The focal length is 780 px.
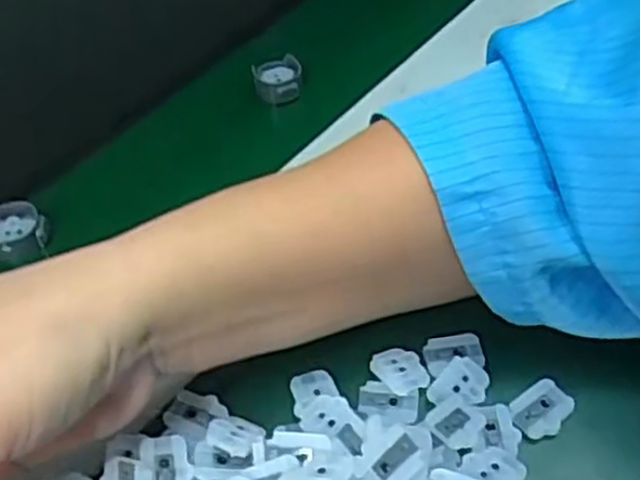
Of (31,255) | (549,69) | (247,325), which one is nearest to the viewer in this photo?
(247,325)

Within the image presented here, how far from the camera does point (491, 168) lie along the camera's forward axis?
256 millimetres

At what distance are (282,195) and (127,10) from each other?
3.493 ft

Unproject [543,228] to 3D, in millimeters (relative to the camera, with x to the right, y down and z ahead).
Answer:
(73, -4, 253)

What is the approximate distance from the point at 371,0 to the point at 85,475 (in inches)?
15.66

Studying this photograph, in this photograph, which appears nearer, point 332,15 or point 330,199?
point 330,199

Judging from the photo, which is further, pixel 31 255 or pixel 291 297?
pixel 31 255

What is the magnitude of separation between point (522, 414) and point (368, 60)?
417 millimetres

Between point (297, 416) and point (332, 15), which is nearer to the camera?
point (297, 416)

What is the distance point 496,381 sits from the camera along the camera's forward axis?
0.282 m

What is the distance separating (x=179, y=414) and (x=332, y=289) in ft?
0.254

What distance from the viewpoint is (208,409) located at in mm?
280

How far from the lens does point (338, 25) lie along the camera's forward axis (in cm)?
57.5

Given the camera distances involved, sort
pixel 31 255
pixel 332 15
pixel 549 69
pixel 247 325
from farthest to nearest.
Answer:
pixel 332 15
pixel 31 255
pixel 549 69
pixel 247 325

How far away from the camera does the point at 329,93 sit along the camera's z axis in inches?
26.16

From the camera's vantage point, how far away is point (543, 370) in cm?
28.3

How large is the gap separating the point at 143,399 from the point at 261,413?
0.187ft

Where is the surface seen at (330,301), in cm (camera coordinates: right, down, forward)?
(0.4, 2.1, 25.7)

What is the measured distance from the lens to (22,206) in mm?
370

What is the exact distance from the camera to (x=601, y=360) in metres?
0.284

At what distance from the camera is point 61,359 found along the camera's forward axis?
0.197 meters

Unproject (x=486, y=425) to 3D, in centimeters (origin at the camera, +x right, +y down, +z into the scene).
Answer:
(5.8, 6.5, 26.7)

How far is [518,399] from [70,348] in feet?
0.519
